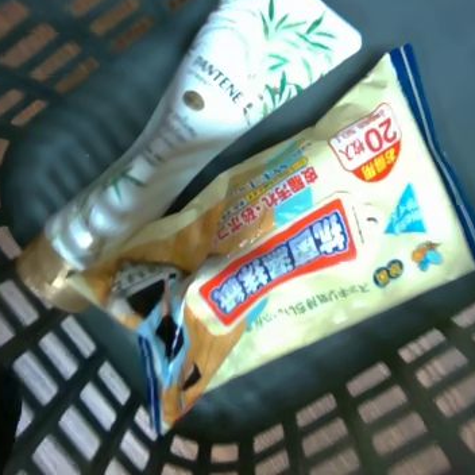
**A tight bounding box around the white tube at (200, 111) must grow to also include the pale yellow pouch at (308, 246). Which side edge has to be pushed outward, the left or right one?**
Right

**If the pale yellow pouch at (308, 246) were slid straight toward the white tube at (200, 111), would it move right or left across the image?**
Left

